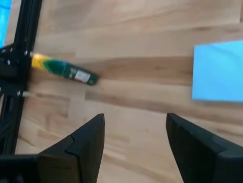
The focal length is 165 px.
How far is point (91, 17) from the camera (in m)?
0.35
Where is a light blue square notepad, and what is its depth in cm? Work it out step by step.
Location: (228, 72)
Endpoints: (227, 101), (229, 41)
Size in pixels = √((229 - 227)² + (101 - 41)²) = 60 px
Physical size ≈ 7.6 cm
Depth = focal length · physical size / size in pixels = 165 · 7.6 / 60 = 20.9 cm
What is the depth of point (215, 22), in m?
0.23
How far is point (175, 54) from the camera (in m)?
0.25
